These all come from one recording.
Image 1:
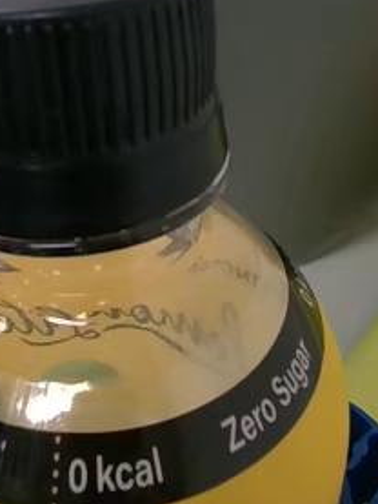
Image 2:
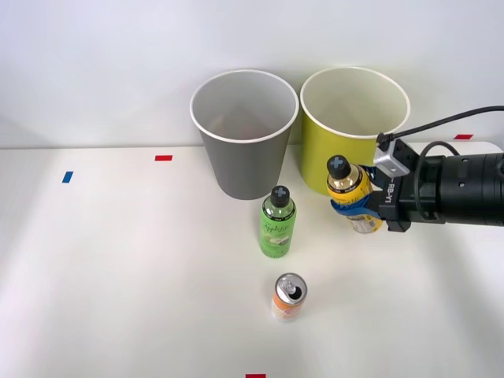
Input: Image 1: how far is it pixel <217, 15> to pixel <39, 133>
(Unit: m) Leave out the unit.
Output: 0.170
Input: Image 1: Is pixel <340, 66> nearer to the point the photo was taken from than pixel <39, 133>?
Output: Nope.
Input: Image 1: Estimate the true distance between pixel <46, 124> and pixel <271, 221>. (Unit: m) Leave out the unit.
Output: 0.262
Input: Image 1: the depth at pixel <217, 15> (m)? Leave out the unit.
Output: 0.228
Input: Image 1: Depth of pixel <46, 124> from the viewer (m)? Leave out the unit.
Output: 0.072
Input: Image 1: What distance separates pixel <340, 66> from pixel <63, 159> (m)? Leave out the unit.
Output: 0.173
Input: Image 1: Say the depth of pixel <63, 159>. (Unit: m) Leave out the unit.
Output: 0.074
